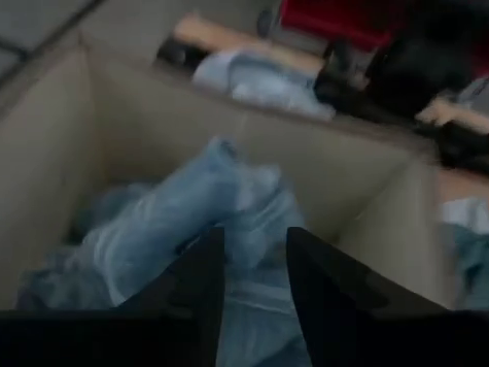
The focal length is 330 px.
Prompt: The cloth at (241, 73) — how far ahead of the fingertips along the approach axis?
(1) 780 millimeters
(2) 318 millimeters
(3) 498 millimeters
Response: (2)

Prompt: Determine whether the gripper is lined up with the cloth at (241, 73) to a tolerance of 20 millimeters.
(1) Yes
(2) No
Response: (2)

